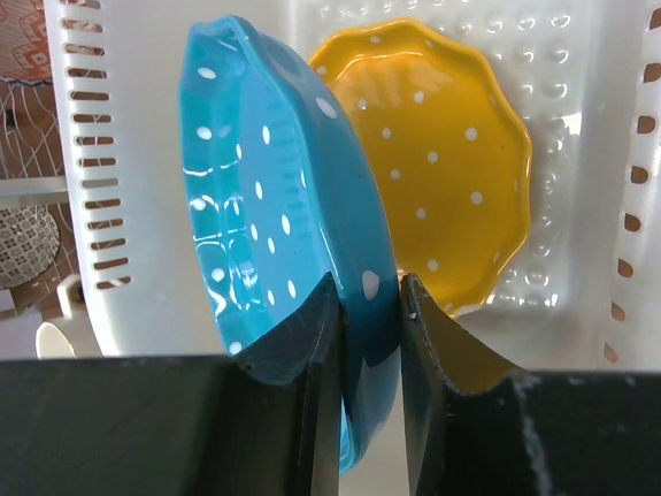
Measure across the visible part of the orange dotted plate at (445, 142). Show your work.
Actual size ≈ 16.2 cm
Edges: (386, 22), (497, 279)
Apparent size = √((497 - 386)² + (279 - 22)²) = 280 px
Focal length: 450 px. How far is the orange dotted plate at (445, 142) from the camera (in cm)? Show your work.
Distance from the camera = focal length · actual size / apparent size = 450 · 16.2 / 280 = 26.0 cm
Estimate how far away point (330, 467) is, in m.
0.092
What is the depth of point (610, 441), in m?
0.031
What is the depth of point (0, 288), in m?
0.495
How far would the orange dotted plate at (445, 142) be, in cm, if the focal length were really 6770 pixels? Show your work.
Distance from the camera = focal length · actual size / apparent size = 6770 · 16.2 / 280 = 391.7 cm
